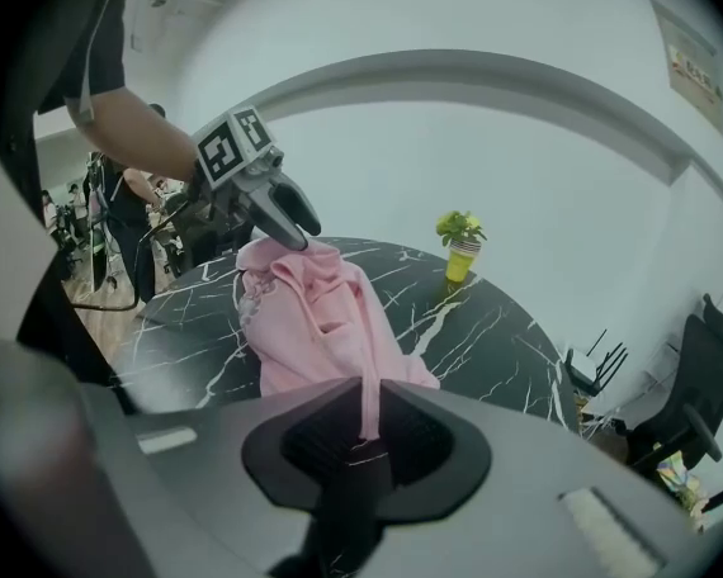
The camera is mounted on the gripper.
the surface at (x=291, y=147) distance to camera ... 102 cm.
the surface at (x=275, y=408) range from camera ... 7 cm.
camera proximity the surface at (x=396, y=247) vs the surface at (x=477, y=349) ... The surface at (x=477, y=349).
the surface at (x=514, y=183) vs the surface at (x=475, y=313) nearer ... The surface at (x=475, y=313).
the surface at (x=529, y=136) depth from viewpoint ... 45 cm.
